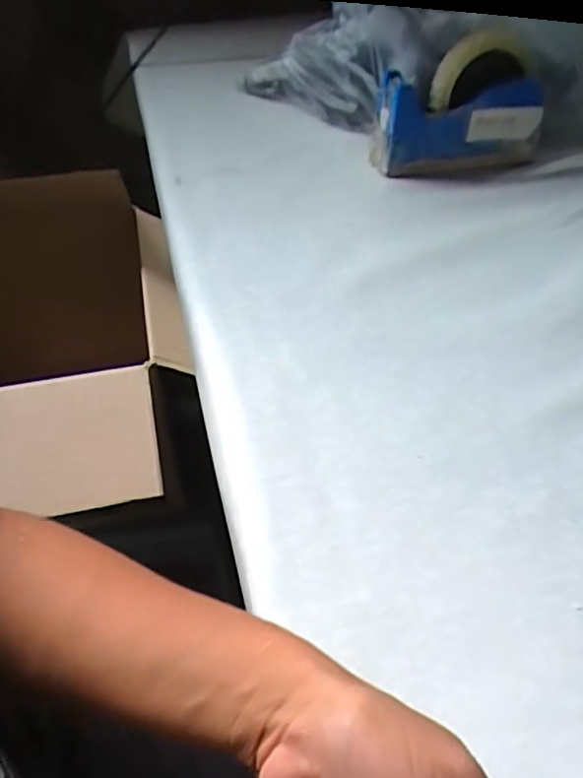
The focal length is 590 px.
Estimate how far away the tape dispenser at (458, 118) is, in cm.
57.7
